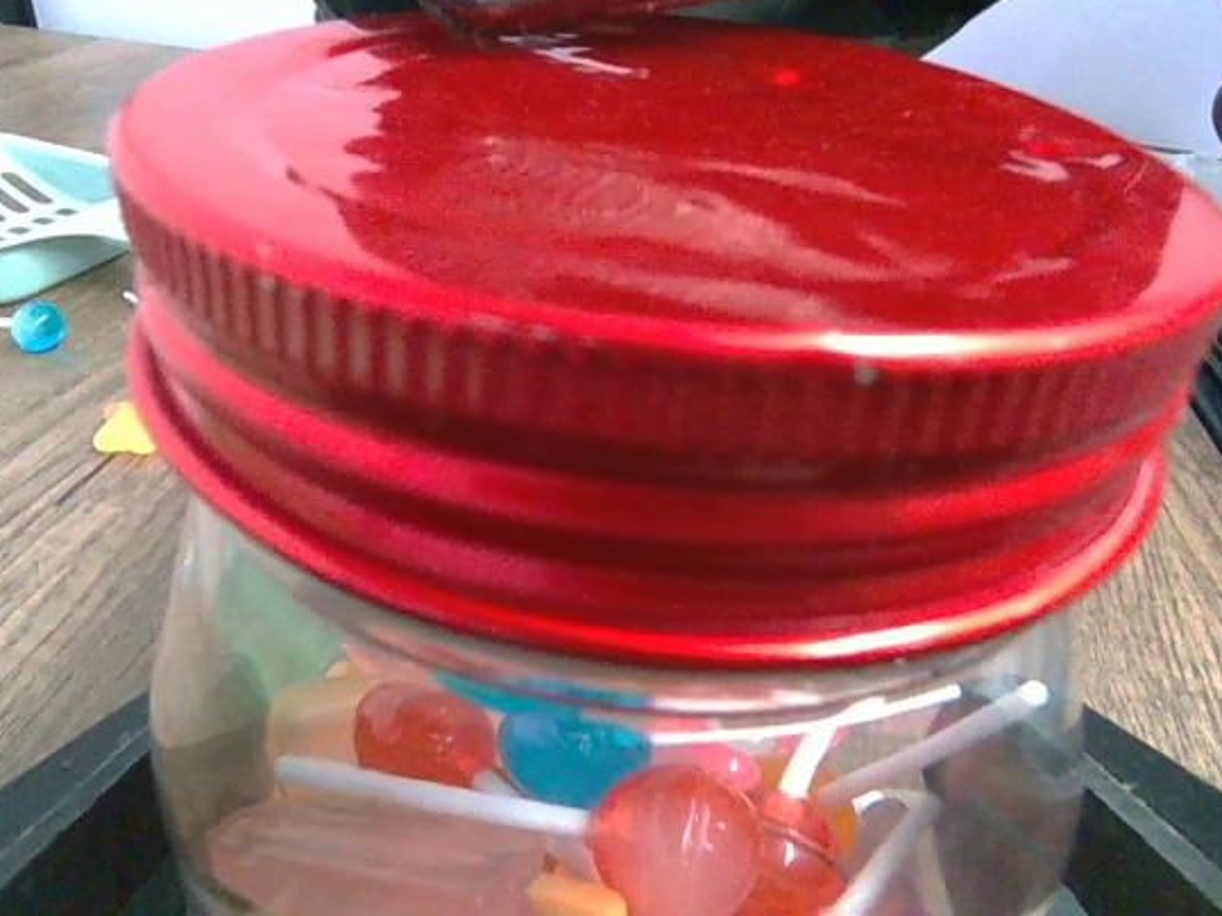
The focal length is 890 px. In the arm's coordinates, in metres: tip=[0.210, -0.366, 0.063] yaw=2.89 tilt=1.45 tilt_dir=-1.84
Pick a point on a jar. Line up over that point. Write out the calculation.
Jar: at (665, 406)
Going straight down, the gripper lands at: (597, 703)
Offset right in the picture ≈ -0.003 m
Offset up in the picture ≈ -0.028 m, ignoring height (the point only appears above the landing spot because of the viewpoint)
Picture right, in the arm's axes = (cos(yaw), sin(yaw)) = (cos(2.89), sin(2.89)) = (-0.969, 0.249)
Picture up, in the arm's axes = (-sin(yaw), cos(yaw)) = (-0.249, -0.969)
Move = offset right * picture right + offset up * picture up = -0.003 * (-0.969, 0.249) + (-0.028) * (-0.249, -0.969) = (0.010, 0.026) m
Goal = tip + move = (0.210, -0.366) + (0.010, 0.026) = (0.220, -0.340) m
Distance to move = sqrt(0.010^2 + 0.026^2) = 0.028 m
Lined up before moving (within 0.02 m)? 0.028 >= 0.02, so no
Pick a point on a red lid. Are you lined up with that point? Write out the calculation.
Red lid: at (697, 343)
Going straight down, the gripper lands at: (597, 703)
Offset right in the picture ≈ -0.002 m
Offset up in the picture ≈ -0.027 m, ignoring height (the point only appears above the landing spot because of the viewpoint)
Picture right, in the arm's axes = (cos(yaw), sin(yaw)) = (cos(2.89), sin(2.89)) = (-0.969, 0.249)
Picture up, in the arm's axes = (-sin(yaw), cos(yaw)) = (-0.249, -0.969)
Move = offset right * picture right + offset up * picture up = -0.002 * (-0.969, 0.249) + (-0.027) * (-0.249, -0.969) = (0.009, 0.026) m
Goal = tip + move = (0.210, -0.366) + (0.009, 0.026) = (0.219, -0.340) m
Distance to move = sqrt(0.009^2 + 0.026^2) = 0.028 m
Lined up (within 0.02 m)? 0.028 >= 0.02, so no
